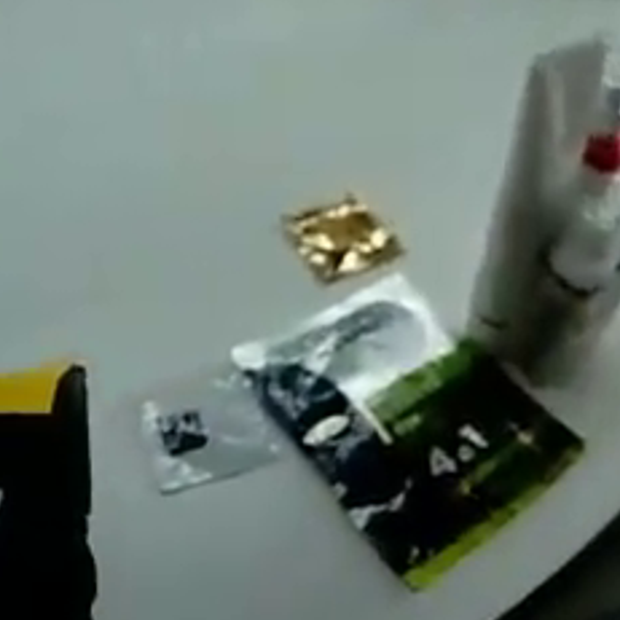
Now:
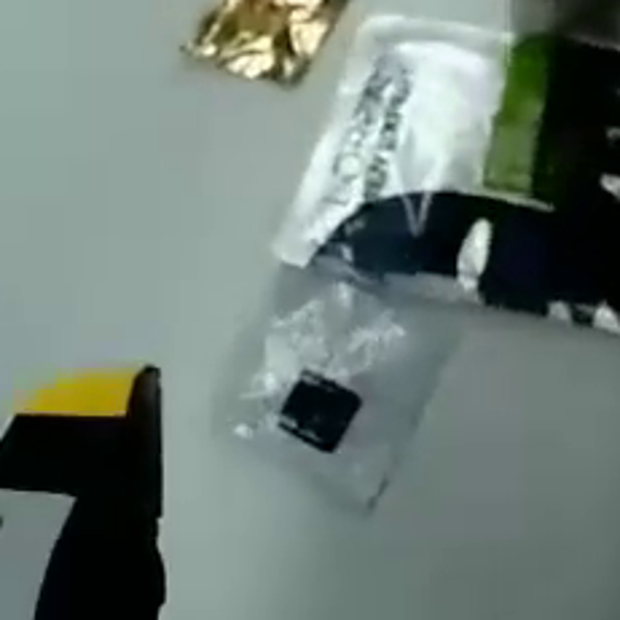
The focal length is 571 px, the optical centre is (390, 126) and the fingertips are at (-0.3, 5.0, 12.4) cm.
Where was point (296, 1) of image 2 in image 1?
[368, 237]
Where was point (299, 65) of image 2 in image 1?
[336, 274]
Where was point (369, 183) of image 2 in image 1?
[308, 357]
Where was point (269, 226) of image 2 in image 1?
[239, 341]
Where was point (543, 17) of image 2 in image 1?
[484, 336]
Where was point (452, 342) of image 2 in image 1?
[276, 458]
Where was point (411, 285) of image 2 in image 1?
[283, 418]
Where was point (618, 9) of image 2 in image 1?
[538, 361]
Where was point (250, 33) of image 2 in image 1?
[326, 237]
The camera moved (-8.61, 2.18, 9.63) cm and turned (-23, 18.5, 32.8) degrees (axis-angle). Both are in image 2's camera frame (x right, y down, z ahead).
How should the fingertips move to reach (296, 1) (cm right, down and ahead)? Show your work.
Same point in image 1: (368, 237)
Lens distortion: small
Without the rotation = (368, 237) rotated by (23, -18.5, -32.8) degrees = (185, 64)
Shift in x = 185 − 296 = -111 px
Pixels from centre = 185 − 390 = -205 px
Depth = (focal length × move right − pixels from centre × move ahead) / shift = (571 × (-8.61) − (-205) × 9.63) / (-111) = (-4916.31 − (-1974.15)) / (-111) = -2942.16 / (-111) = 26.5 cm
Right of the camera ≈ -4.5 cm
Down from the camera ≈ -6.0 cm
From the fingertips = (right, down, depth) − fingertips = (-4.5, -6.0, 26.5) − (-0.3, 5.0, 12.4) = (-4.2, -11.0, 14.1) cm
If I closed now, would that point be between the fingertips? no
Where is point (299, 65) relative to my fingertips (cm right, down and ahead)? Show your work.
Same point in image 1: (336, 274)
Lens distortion: small
Without the rotation = (336, 274) rotated by (23, -18.5, -32.8) degrees = (180, 114)
Shift in x = 180 − 299 = -119 px
Pixels from centre = 180 − 390 = -210 px
Depth = (focal length × move right − pixels from centre × move ahead) / shift = (571 × (-8.61) − (-210) × 9.63) / (-119) = (-4916.31 − (-2022.3)) / (-119) = -2894.01 / (-119) = 24.3 cm
Right of the camera = (x − centre x) × depth / focal length = (299 − 390) × 24.3 / 571 = -3.9 cm
Down from the camera = (y − centre y) × depth / focal length = (65 − 126) × 24.3 / 571 = -2.6 cm
From the fingertips = (right, down, depth) − fingertips = (-3.9, -2.6, 24.3) − (-0.3, 5.0, 12.4) = (-3.6, -7.6, 11.9) cm
If I closed now, would that point be between the fingertips? no
